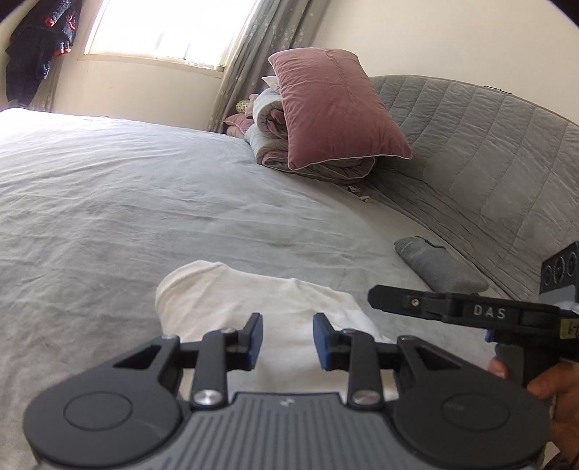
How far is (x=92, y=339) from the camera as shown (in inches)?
6.30

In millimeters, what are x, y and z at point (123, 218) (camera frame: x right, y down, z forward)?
(-227, -51, 325)

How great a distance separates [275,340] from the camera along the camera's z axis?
174mm

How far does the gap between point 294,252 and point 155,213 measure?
0.721ft

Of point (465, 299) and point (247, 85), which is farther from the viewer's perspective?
point (247, 85)

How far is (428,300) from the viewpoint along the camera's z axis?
147mm

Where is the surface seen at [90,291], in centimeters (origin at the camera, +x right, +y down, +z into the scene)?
(-18.0, 3.4, 19.8)

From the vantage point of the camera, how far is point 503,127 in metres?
0.633

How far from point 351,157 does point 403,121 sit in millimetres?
483

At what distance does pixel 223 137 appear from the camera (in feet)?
4.186

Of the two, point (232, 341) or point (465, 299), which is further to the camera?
point (465, 299)

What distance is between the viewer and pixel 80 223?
0.907ft

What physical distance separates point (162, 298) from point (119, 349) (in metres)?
0.055

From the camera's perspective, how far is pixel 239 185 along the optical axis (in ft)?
2.018

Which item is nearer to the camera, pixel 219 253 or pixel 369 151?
pixel 219 253

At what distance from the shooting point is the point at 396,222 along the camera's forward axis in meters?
0.761

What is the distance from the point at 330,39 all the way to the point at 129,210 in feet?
7.698

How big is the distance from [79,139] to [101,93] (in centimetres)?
174.2

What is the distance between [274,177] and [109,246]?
0.614m

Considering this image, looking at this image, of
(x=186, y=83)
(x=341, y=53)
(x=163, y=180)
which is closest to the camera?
(x=163, y=180)

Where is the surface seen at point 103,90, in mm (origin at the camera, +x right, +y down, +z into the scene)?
(-1593, -1430, 1609)

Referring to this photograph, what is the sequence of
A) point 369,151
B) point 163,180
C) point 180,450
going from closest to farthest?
point 180,450 < point 163,180 < point 369,151

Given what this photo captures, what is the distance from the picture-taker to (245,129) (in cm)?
164.8
